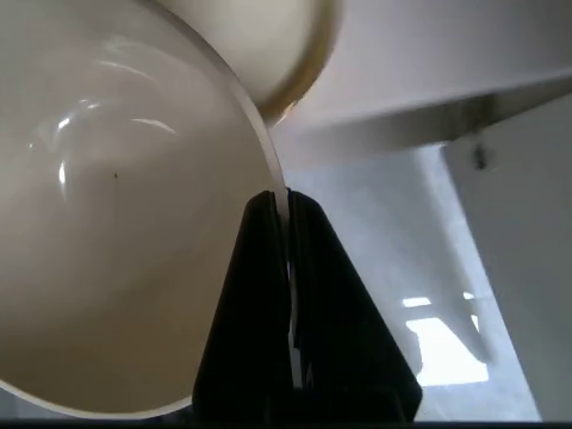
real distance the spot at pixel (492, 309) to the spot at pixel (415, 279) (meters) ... 0.118
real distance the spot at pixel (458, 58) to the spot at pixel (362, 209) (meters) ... 0.410
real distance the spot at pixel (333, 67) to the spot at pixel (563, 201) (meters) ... 0.221
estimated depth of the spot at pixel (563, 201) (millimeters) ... 328
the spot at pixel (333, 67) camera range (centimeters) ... 25.2
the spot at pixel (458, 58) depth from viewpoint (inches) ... 9.6
